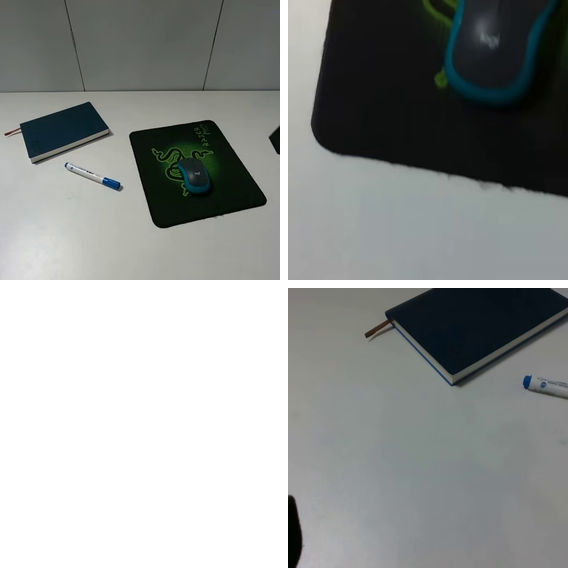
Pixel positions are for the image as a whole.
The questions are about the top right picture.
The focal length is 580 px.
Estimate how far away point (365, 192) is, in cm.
39.2
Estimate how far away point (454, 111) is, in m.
0.379
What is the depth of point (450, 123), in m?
0.380
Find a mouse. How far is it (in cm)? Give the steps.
Position in the image: (502, 25)
Edges: (455, 13), (542, 35)
Size in pixels = sqrt((542 - 455)^2 + (35 - 13)^2) = 90 px
Physical size ≈ 5.3 cm
Depth = focal length * physical size / size in pixels = 580 * 5.3 / 90 = 34.2 cm
